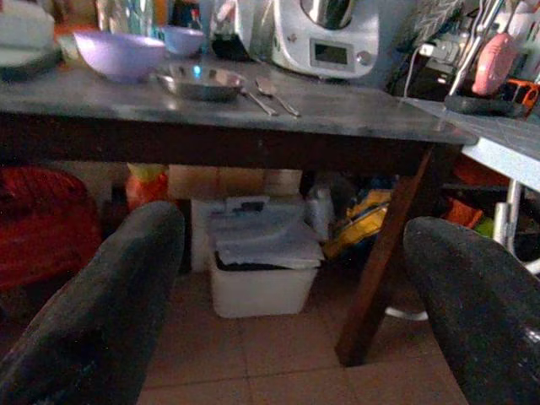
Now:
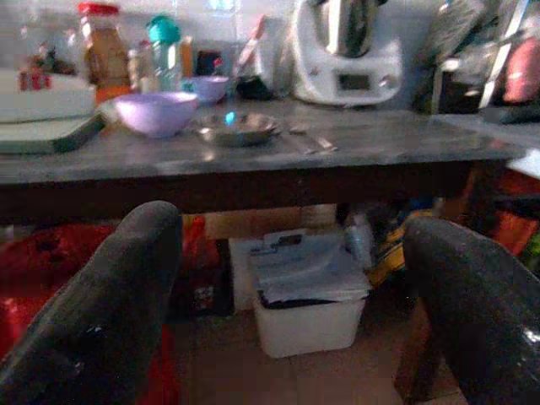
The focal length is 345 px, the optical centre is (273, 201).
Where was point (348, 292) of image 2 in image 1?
[301, 260]
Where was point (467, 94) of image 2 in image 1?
[438, 81]
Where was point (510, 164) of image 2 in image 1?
[464, 150]
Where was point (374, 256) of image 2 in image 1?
[331, 230]
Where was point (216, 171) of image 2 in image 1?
[176, 121]
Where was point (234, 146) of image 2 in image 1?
[199, 99]
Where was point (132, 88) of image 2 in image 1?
[99, 27]
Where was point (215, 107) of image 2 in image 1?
[186, 61]
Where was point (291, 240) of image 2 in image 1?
[253, 206]
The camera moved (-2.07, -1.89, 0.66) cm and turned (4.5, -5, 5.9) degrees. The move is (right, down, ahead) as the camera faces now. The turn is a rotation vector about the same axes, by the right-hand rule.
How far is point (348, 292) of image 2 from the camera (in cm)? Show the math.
Same point in image 1: (301, 260)
Lens distortion: small
Corrected for the turn = (301, 260) rotated by (-4.5, 5, -5.9) degrees = (340, 284)
Shift in x = 340 - 348 = -8 px, too small to triangulate
Estimated depth ≈ 97.2 cm
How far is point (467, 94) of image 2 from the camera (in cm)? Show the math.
Same point in image 1: (438, 81)
Lens distortion: small
Corrected for the turn = (438, 81) rotated by (-4.5, 5, -5.9) degrees = (459, 88)
Shift in x = 459 - 467 = -8 px, too small to triangulate
Estimated depth ≈ 96.7 cm
